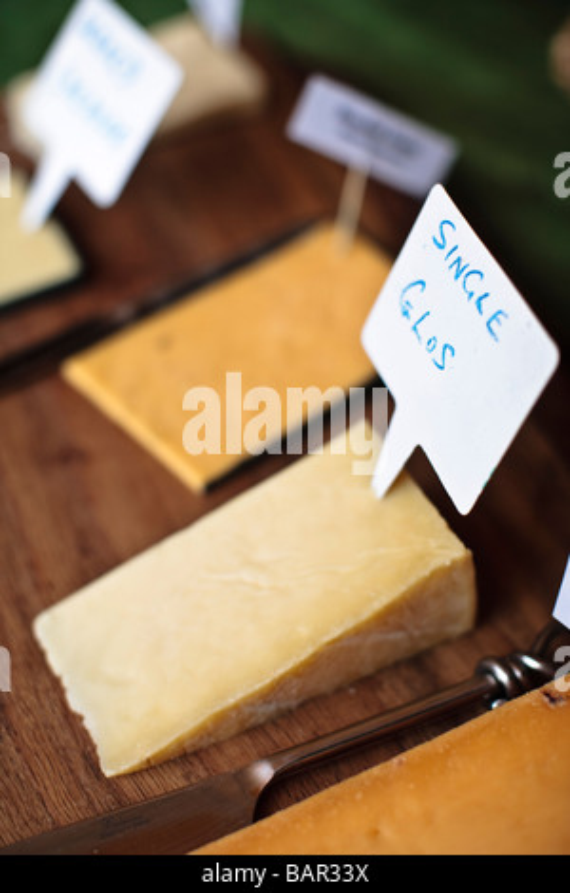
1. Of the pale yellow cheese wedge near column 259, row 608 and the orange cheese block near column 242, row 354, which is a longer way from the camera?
the orange cheese block
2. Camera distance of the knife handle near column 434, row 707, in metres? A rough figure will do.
0.40 metres
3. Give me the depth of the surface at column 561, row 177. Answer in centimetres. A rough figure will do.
66 centimetres
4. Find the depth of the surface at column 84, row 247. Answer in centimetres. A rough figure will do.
56 centimetres
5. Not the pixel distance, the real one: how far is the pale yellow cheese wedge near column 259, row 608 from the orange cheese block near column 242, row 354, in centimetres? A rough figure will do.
12 centimetres
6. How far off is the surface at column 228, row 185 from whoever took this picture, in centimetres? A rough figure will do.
59 centimetres
